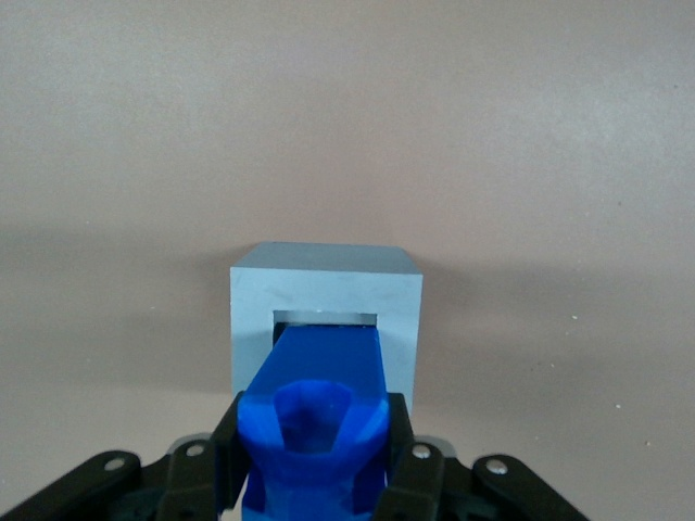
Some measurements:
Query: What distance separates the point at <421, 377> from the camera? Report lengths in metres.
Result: 0.294 metres
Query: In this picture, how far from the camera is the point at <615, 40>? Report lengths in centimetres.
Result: 25.4 centimetres
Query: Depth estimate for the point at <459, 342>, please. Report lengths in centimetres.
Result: 29.0 centimetres
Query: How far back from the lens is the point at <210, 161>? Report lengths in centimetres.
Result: 26.0 centimetres
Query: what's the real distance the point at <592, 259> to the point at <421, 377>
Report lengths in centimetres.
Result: 14.1 centimetres
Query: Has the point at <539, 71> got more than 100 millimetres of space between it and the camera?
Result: yes
